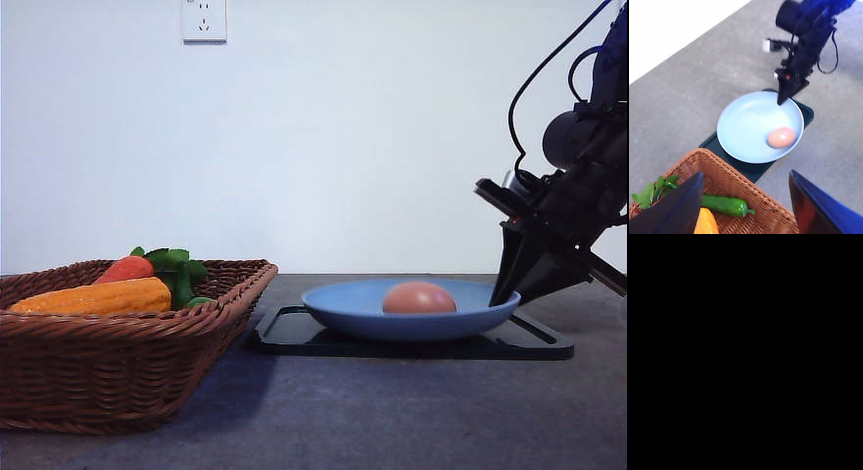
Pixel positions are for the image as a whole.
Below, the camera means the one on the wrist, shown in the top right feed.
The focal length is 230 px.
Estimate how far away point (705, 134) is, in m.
0.590
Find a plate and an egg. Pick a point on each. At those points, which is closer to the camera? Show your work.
Plate: at (745, 129), depth ≈ 57.9 cm
Egg: at (781, 137), depth ≈ 51.4 cm
Depths: 51.4 < 57.9
Answer: egg
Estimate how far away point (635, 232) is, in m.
0.071
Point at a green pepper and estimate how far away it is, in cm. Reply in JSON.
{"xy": [725, 204], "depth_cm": 42.2}
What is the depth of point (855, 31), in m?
0.778
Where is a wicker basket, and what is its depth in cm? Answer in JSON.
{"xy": [738, 183], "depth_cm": 42.9}
